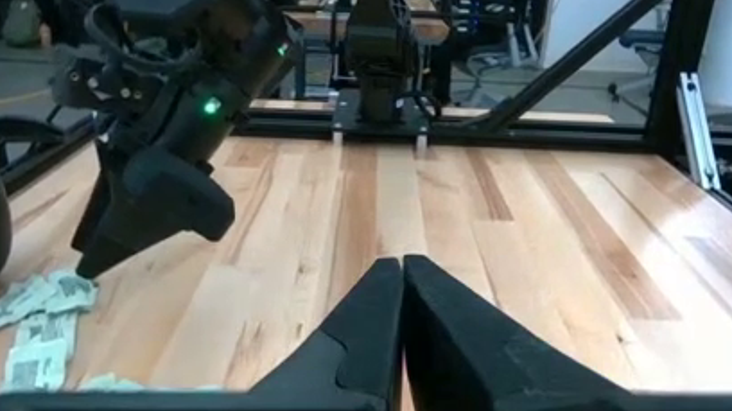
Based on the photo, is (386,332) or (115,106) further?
(115,106)

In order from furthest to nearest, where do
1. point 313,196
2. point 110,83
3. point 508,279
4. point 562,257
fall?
point 313,196
point 562,257
point 508,279
point 110,83

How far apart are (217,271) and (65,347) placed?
126 millimetres

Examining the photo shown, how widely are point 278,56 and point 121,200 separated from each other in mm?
133

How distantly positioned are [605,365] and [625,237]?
204 millimetres

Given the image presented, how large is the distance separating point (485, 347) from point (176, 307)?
1.232 ft

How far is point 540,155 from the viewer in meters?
0.752

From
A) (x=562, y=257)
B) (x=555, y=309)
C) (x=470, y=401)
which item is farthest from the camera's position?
(x=562, y=257)

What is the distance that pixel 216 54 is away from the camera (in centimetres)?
34.6

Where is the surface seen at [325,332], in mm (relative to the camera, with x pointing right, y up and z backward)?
(-5, -16, -74)

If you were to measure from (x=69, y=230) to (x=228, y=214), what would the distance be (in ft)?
0.806

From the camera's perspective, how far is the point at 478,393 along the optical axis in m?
0.064

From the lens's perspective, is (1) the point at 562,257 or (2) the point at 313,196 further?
(2) the point at 313,196

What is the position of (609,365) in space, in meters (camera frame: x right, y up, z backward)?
(0.157, -0.103, -0.382)

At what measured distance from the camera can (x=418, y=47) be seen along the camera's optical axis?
0.730 meters

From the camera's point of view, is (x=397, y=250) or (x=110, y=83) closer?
(x=110, y=83)

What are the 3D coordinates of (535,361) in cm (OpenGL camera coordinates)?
(1.9, -1.8, -6.7)

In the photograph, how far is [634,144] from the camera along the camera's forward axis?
78.7 cm

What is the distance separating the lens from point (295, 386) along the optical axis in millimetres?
61

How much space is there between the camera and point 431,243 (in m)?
0.521

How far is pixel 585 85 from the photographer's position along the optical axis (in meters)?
4.199

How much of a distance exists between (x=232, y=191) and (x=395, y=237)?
18.7cm

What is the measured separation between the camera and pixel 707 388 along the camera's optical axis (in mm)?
367
